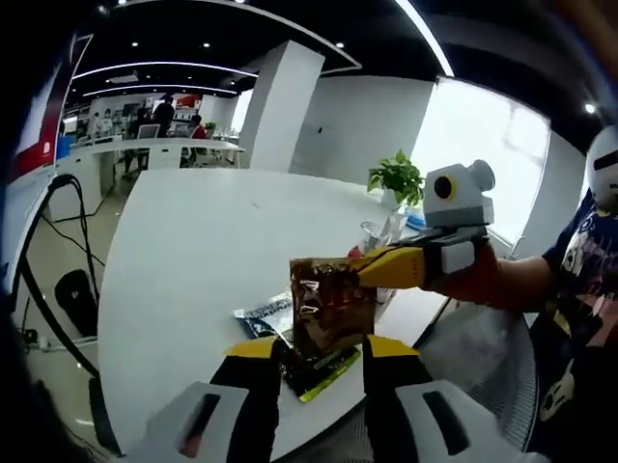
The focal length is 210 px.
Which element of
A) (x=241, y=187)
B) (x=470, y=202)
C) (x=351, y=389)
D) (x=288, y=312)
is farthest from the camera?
(x=241, y=187)

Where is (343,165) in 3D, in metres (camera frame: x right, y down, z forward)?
(0.374, -1.195, 2.947)

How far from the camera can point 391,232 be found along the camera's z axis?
0.853 feet

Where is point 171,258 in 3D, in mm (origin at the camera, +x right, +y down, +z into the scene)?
(-276, 29, 310)

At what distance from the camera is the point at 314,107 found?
3125mm

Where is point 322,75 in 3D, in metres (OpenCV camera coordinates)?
(0.061, -3.167, 2.883)

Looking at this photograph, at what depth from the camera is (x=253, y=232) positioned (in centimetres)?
48.5

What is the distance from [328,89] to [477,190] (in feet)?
12.547

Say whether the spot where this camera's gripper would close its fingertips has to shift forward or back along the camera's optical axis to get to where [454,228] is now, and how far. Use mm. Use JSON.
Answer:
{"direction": "forward", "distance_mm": 49}

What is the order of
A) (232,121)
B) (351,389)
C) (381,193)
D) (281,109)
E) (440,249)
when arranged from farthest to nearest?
(232,121), (281,109), (381,193), (351,389), (440,249)

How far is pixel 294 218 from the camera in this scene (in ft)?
2.103

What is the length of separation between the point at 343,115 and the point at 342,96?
15.32 inches

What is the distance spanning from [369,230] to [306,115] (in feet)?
12.572

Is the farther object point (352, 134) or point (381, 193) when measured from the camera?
point (352, 134)

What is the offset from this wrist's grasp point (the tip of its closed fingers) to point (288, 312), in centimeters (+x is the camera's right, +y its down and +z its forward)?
(-4.4, 5.4, 17.4)

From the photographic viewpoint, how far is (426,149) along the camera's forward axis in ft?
7.041

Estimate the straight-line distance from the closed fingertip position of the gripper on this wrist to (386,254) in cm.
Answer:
6.7

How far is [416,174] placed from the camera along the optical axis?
3.681ft

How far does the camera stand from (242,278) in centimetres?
33.7

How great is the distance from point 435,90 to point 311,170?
7.920 ft

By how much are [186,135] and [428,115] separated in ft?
12.767

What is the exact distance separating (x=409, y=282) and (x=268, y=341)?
0.097 m

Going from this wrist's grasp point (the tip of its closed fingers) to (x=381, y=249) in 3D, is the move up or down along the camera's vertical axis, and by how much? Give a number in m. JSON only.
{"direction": "up", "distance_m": 0.046}

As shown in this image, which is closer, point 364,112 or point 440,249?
point 440,249

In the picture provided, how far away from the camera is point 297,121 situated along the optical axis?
8.630 ft

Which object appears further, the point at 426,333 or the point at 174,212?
the point at 174,212

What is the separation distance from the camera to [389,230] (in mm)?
256
